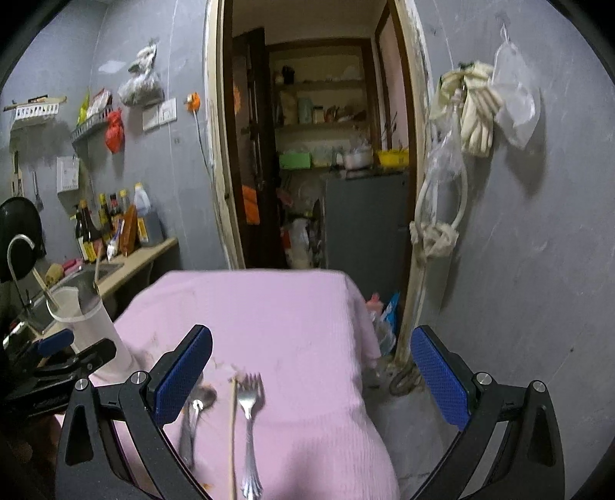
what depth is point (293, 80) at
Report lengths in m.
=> 1.60 m
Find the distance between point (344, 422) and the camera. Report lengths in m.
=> 0.21 m
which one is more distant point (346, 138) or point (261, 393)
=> point (346, 138)
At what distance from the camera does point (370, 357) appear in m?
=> 0.61 m
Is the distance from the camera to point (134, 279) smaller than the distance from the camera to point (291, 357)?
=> no
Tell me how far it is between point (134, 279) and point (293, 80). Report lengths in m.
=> 1.91 m
